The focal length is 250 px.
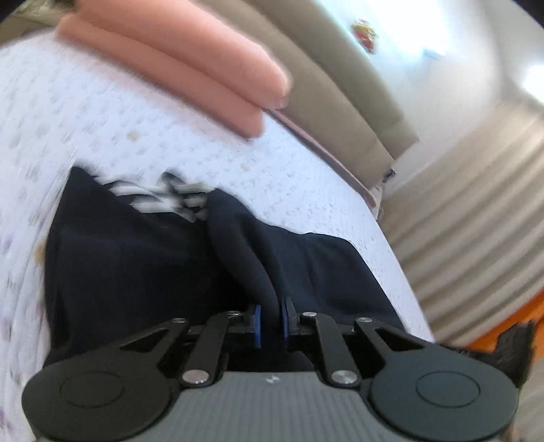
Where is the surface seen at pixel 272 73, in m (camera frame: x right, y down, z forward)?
(-0.002, -0.354, 0.449)

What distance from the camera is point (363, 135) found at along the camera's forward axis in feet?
4.261

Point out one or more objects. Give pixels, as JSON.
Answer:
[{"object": "dark navy garment", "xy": [142, 265]}, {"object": "white-and-black striped band", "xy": [159, 201]}]

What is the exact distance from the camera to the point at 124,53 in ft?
1.091

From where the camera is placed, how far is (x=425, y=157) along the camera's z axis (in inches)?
70.55

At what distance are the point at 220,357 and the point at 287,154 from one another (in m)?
0.797

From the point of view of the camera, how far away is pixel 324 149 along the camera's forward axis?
4.026 ft

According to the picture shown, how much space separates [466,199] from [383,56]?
1174 millimetres

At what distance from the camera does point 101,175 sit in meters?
0.219

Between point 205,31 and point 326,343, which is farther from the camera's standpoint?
point 205,31

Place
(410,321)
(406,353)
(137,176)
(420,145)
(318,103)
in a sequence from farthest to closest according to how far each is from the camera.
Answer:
(420,145) → (318,103) → (410,321) → (137,176) → (406,353)

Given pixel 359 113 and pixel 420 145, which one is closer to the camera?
pixel 359 113

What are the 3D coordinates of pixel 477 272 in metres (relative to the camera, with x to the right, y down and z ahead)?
(1.353, 0.201, 1.270)

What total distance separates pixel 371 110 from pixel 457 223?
1.040 meters

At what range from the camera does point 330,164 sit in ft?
4.198

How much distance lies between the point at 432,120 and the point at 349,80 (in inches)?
38.39

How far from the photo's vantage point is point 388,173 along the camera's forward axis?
1.869 meters

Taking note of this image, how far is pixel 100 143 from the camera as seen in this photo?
0.237m
